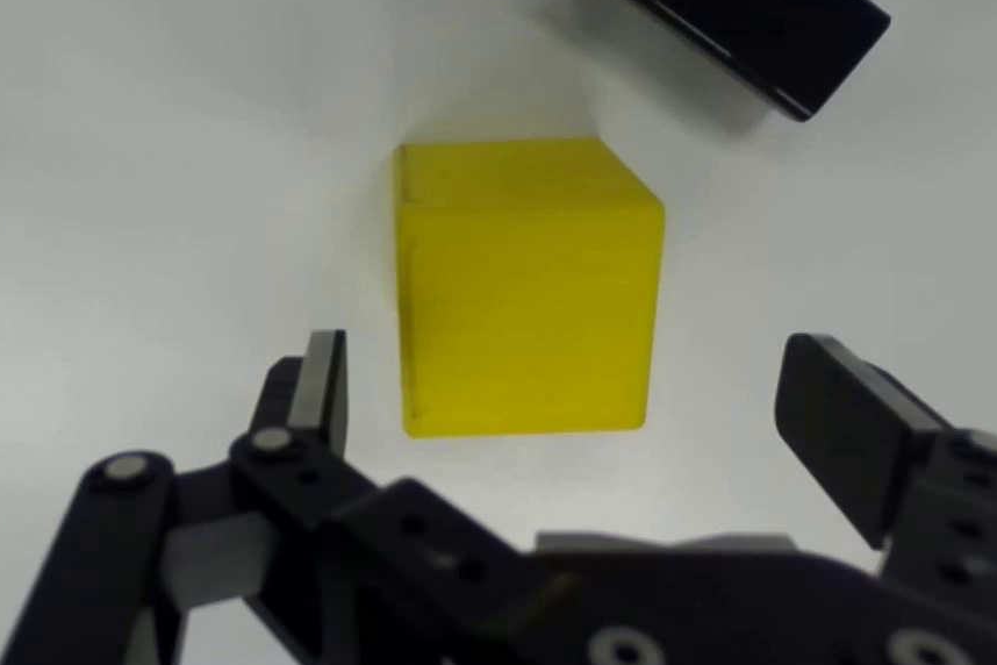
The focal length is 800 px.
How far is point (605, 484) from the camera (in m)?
0.230
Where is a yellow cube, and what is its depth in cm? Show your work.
Location: (525, 214)
Edges: (399, 290), (657, 282)
Span in pixels = √((657 − 399)² + (290 − 282)²) = 258 px
True span ≈ 4.9 cm
Depth = focal length × true span / span in pixels = 800 × 4.9 / 258 = 15.2 cm
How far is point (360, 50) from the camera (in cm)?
18.2
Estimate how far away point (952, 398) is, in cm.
22.0
